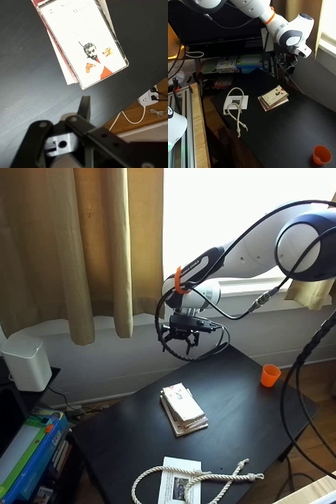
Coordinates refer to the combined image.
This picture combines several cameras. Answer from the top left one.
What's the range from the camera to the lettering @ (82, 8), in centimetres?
Roughly 35.9 cm.
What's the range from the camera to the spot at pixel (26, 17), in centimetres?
Roughly 36.4 cm.
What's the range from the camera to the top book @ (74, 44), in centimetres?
Roughly 36.7 cm.
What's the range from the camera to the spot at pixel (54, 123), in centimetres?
Roughly 40.2 cm.
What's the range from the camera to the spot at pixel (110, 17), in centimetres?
Roughly 36.6 cm.
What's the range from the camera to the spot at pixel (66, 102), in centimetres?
Roughly 39.5 cm.
